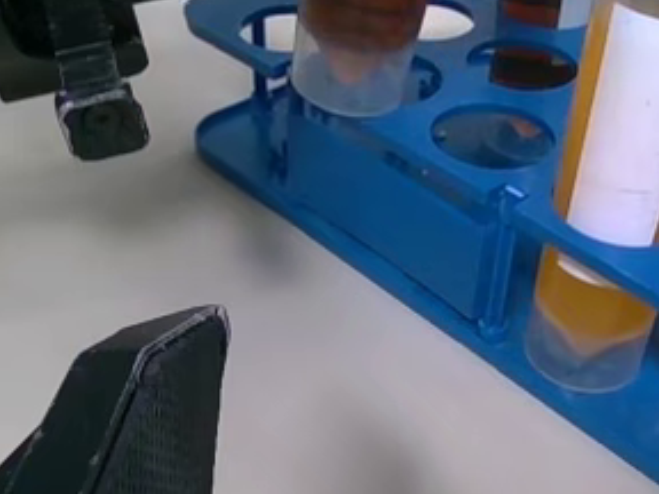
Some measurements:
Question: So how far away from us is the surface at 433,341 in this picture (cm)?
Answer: Approx. 21.6cm

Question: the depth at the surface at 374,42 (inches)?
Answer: Approx. 7.9in

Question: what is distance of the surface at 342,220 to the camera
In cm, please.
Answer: Approx. 23.8cm

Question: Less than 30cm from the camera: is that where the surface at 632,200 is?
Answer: Yep

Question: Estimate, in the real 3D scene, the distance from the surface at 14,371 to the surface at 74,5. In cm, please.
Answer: Approx. 9.2cm

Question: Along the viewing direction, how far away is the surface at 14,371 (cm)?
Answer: Approx. 20.5cm

